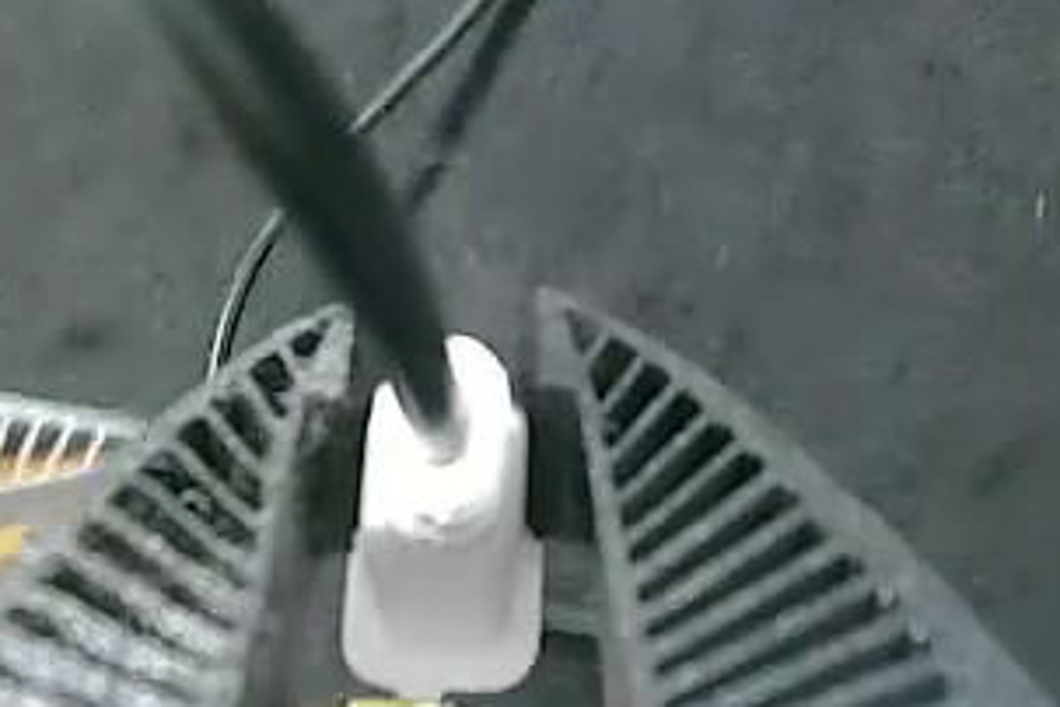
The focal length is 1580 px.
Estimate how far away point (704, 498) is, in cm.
10.7
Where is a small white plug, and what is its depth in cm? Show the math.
Location: (439, 568)
Edge pixels: (358, 518), (526, 518)
Size in the image = 526 - 358 = 168 px
Actual size ≈ 1.3 cm
Depth = focal length * actual size / size in the image = 1580 * 1.3 / 168 = 12.2 cm
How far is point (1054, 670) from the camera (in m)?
0.20
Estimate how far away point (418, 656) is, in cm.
12.1
